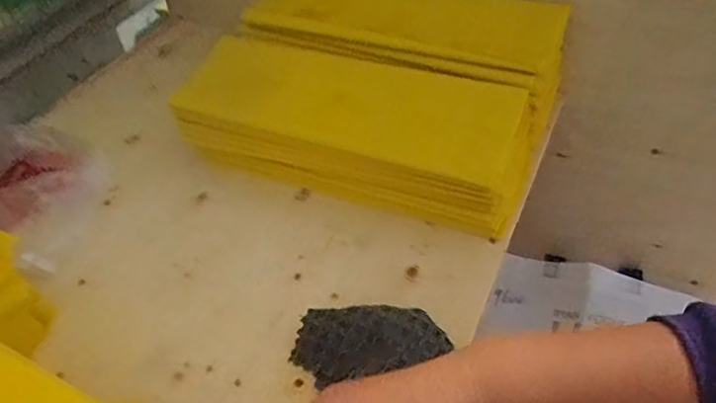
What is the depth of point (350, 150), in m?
0.58
